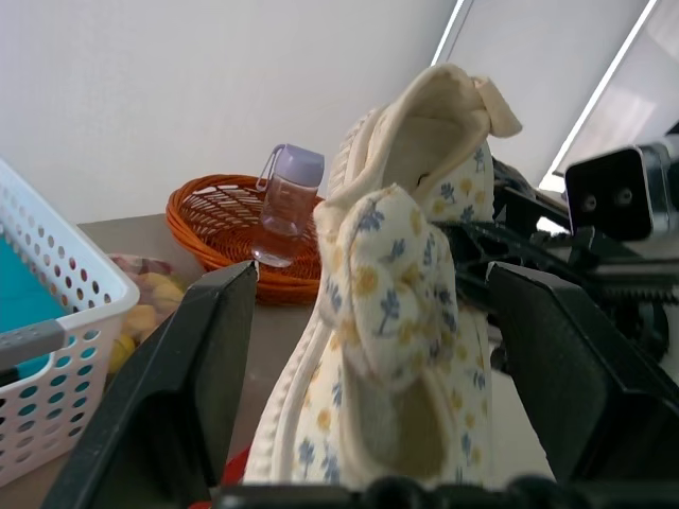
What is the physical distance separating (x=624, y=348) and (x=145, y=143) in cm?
76.4

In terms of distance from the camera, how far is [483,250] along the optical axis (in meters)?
0.133

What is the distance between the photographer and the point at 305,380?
0.111m

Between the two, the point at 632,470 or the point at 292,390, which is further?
the point at 292,390

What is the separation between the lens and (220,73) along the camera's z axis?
744 mm

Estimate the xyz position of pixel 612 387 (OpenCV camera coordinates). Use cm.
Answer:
(4.1, 2.0, 6.2)

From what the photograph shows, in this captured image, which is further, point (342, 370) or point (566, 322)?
point (342, 370)

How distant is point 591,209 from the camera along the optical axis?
19.3 centimetres

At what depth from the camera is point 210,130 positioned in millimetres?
787

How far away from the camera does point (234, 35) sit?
729 mm

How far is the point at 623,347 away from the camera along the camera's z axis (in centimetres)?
6.6

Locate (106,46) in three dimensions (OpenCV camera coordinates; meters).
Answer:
(-0.330, -0.297, 0.586)

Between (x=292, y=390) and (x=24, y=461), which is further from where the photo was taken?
(x=24, y=461)

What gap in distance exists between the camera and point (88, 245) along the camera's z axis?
0.267 meters

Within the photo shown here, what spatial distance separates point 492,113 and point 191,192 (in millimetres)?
474

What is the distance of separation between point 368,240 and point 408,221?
1.2cm

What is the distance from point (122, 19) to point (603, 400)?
72.0 cm

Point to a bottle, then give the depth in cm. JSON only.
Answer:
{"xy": [290, 202], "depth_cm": 52.6}
